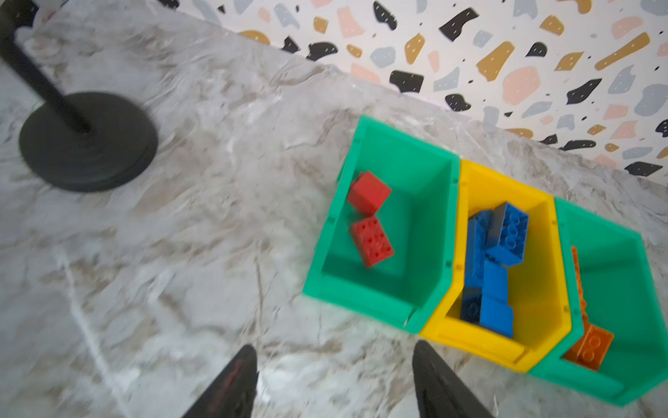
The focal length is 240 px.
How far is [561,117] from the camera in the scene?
427mm

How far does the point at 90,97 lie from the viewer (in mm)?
275

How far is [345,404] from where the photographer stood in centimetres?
22.7

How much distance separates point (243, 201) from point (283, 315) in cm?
12.8

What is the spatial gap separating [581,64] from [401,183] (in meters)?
0.315

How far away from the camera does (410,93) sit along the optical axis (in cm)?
44.2

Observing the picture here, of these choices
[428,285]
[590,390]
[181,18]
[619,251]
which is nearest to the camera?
[428,285]

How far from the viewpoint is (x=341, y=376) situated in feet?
0.773

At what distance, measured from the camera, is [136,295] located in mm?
226

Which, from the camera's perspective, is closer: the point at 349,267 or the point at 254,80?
the point at 349,267

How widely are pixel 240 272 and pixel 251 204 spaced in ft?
0.240

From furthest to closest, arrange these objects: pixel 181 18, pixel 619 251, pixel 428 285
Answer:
pixel 181 18 → pixel 619 251 → pixel 428 285

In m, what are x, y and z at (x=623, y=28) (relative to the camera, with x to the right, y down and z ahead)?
(0.369, -0.215, 0.318)

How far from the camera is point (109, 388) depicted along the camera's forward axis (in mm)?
197

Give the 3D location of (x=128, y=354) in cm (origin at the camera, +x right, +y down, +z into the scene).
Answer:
(-17.8, 11.8, 20.8)

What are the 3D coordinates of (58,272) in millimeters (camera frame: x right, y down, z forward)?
(-251, 54, 220)

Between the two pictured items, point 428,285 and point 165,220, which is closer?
point 428,285

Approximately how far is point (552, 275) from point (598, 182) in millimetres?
337

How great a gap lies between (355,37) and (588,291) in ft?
1.510

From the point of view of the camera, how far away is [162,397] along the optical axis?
20.1cm

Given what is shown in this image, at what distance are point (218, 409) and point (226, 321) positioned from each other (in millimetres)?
193

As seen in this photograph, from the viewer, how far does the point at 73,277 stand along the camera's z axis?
0.725 feet
